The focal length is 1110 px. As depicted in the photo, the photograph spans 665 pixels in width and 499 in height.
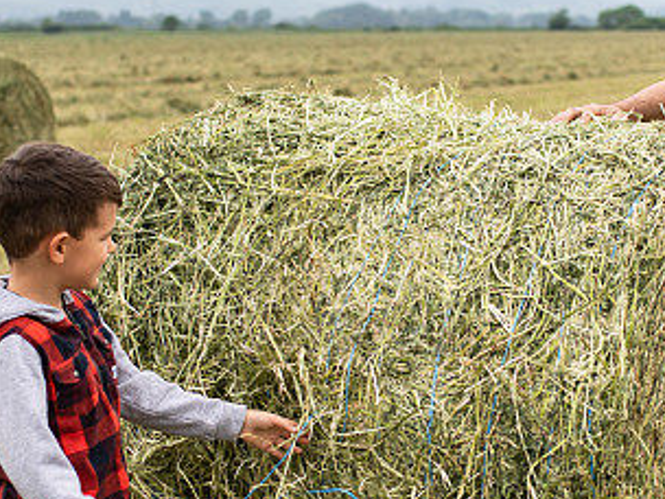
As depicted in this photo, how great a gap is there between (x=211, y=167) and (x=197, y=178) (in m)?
0.06

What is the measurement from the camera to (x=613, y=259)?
3045 mm

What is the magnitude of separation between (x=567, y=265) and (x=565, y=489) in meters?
0.63

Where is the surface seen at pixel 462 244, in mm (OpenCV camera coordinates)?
(386, -16, 3261)

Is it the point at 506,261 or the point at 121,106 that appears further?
the point at 121,106

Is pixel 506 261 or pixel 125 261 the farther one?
pixel 125 261

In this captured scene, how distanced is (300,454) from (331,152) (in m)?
1.04

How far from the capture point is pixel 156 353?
11.9ft

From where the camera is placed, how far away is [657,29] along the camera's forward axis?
7094cm

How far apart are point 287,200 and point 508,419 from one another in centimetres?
112

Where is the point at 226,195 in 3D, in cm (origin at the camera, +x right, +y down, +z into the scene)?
(-34, -18, 376)

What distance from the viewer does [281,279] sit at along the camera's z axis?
137 inches

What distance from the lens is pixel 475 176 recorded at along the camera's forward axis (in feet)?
11.3

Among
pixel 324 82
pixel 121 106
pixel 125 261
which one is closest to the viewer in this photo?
pixel 125 261

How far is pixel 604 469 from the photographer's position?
2.85 metres

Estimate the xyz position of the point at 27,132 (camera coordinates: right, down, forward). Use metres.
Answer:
(-3.95, -1.54, 15.30)

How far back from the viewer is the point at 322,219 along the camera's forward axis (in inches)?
139

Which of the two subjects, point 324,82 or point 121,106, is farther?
point 324,82

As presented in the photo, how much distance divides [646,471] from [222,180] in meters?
1.73

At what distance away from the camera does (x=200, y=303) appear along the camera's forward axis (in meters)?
3.58

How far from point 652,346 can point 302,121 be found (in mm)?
1596

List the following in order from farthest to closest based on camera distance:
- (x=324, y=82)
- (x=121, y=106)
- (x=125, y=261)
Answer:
(x=324, y=82) > (x=121, y=106) > (x=125, y=261)

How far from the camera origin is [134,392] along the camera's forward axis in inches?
126
